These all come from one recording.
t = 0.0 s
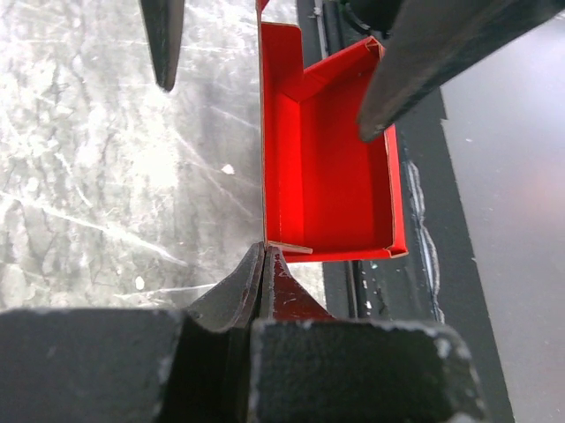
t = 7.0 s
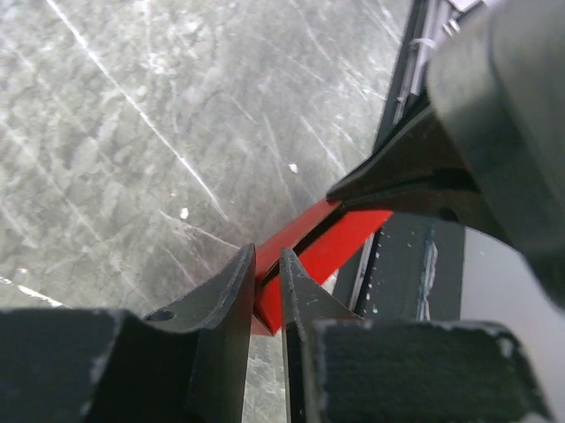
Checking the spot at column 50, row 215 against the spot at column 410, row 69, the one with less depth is the spot at column 50, row 215.
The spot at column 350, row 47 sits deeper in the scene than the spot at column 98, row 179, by 180 millimetres.
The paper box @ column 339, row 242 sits 187 millimetres from the camera.
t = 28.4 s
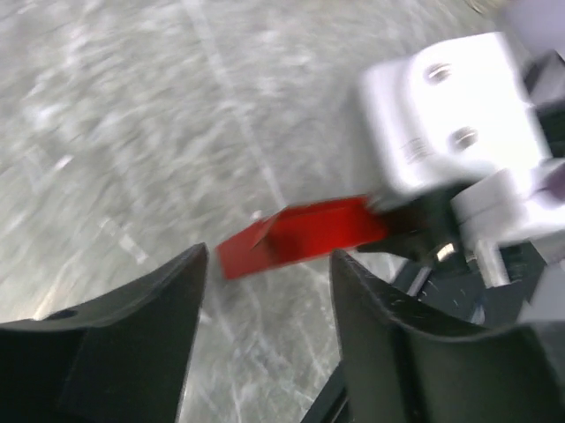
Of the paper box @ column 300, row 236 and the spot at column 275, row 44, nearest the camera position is the paper box @ column 300, row 236.
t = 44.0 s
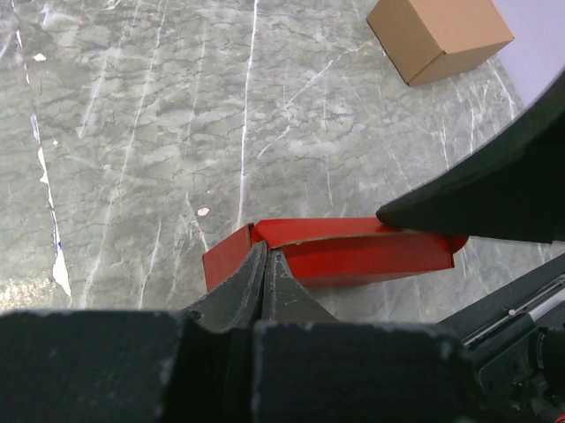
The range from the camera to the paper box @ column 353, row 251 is 168 millimetres.
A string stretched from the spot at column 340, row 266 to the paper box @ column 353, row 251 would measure 10 millimetres.
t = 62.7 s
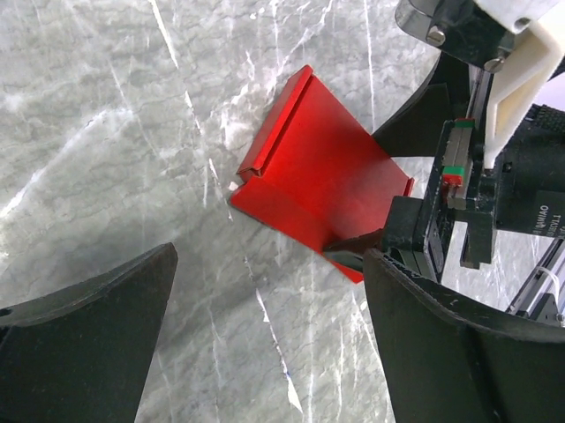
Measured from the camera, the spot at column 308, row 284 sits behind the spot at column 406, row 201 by 106 millimetres.
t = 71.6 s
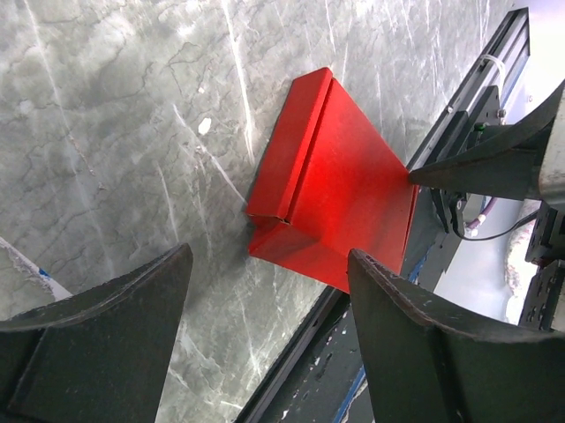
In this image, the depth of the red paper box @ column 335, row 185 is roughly 179 millimetres.
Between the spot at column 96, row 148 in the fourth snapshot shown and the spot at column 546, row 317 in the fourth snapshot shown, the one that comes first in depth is the spot at column 96, row 148 in the fourth snapshot shown.
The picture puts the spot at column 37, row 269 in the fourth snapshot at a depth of 181 millimetres.
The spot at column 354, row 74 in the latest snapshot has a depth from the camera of 226 millimetres.
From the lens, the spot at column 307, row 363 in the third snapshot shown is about 272 millimetres away.
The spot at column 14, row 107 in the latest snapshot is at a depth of 106 millimetres.
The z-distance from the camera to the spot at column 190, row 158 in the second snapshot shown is 257 millimetres.
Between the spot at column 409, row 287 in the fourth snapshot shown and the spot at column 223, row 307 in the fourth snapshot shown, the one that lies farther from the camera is the spot at column 409, row 287 in the fourth snapshot shown.
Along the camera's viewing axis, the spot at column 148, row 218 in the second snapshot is 229 millimetres out.
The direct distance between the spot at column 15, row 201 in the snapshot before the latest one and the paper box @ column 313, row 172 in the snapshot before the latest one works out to 154 millimetres.
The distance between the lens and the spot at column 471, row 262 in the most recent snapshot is 458 millimetres.
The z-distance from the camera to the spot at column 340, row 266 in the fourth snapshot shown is 166 millimetres.
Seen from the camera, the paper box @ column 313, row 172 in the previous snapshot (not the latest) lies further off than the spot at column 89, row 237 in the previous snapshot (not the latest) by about 56 millimetres.
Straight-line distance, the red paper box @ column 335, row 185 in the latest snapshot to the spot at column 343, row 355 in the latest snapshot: 145 millimetres.
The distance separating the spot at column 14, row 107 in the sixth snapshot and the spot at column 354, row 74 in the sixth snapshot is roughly 187 millimetres.
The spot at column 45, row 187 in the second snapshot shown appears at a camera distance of 205 millimetres.
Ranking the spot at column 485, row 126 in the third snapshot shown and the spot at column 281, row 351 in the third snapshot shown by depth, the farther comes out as the spot at column 281, row 351 in the third snapshot shown.
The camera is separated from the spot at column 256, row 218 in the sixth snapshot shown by 169 millimetres.
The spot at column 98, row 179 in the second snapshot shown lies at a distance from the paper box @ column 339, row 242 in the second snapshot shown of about 157 millimetres.
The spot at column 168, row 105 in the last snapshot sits 140 millimetres from the camera.
